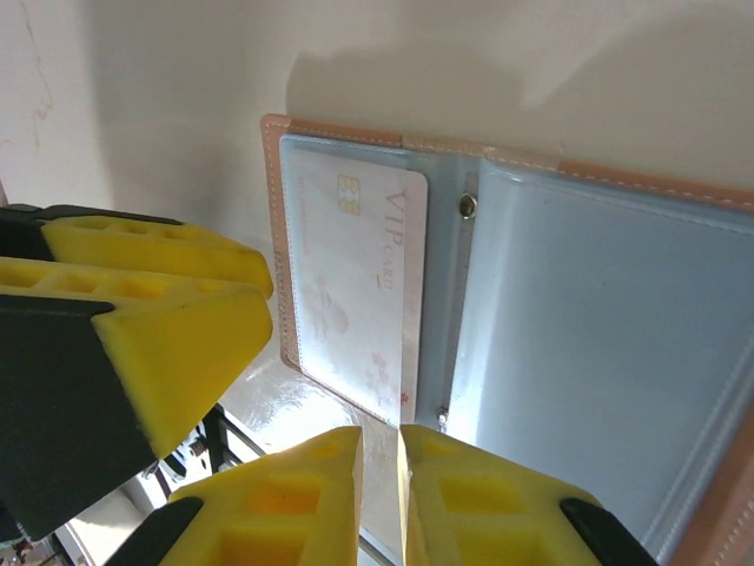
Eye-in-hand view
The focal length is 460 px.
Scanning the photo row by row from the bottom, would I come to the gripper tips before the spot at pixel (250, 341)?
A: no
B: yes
B
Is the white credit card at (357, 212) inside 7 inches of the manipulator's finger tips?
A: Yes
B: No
A
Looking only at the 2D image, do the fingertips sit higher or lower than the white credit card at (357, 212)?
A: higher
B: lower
B
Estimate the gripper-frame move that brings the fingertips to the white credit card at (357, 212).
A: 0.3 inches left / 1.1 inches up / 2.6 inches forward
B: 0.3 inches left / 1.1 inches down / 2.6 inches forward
A
